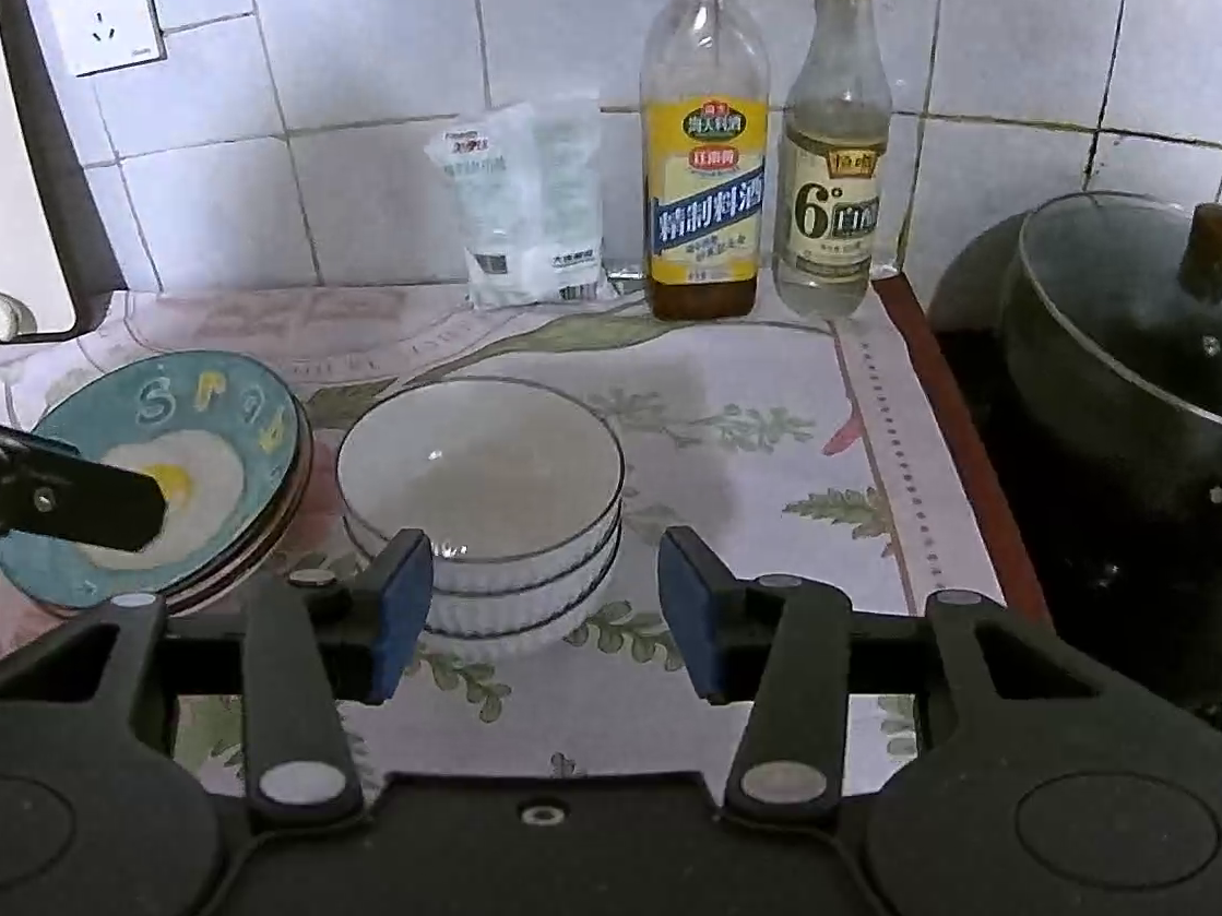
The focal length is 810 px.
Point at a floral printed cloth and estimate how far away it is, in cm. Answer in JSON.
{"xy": [775, 433], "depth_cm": 45.9}
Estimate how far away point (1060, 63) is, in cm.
45.7
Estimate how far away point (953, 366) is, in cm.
56.3
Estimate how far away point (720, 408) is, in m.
0.477
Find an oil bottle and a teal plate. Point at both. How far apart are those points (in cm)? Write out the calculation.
Oil bottle: at (703, 79), depth ~ 44.2 cm
Teal plate: at (212, 424), depth ~ 46.4 cm
Gap in the image plane ~ 35.6 cm
Depth gap = 46.4 - 44.2 = 2.2 cm
Total distance = sqrt(gap in the image plane**2 + depth gap**2) = sqrt(35.6**2 + 2.2**2) = 35.7 cm
